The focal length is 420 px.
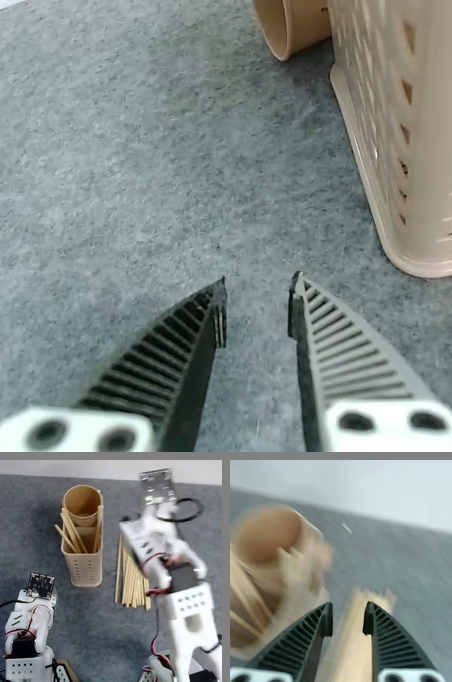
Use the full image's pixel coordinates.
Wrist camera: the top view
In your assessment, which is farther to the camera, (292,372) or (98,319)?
(98,319)

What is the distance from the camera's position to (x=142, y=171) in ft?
0.818

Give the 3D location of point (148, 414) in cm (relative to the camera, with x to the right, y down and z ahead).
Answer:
(-1.5, 3.6, 8.3)

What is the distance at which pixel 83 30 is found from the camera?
35.3cm

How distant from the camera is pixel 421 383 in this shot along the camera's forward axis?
3.32 inches

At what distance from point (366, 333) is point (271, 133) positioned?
0.156 meters

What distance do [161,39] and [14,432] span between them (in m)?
0.296

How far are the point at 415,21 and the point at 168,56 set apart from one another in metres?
0.244

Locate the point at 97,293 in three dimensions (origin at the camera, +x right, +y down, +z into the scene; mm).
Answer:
(-63, 33, 215)

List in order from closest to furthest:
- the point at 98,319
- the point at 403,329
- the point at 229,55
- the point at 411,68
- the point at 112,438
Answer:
the point at 112,438 → the point at 411,68 → the point at 403,329 → the point at 98,319 → the point at 229,55

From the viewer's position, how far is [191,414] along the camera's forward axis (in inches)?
3.85

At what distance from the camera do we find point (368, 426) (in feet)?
0.249

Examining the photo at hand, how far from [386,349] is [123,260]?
15.3cm

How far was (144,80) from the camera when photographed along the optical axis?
0.964 ft

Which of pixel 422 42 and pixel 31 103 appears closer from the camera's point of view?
pixel 422 42

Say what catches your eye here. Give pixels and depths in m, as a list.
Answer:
- basket (437,142): 0.104 m

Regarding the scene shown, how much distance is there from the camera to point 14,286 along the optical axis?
23.2 centimetres

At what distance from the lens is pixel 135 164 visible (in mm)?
254
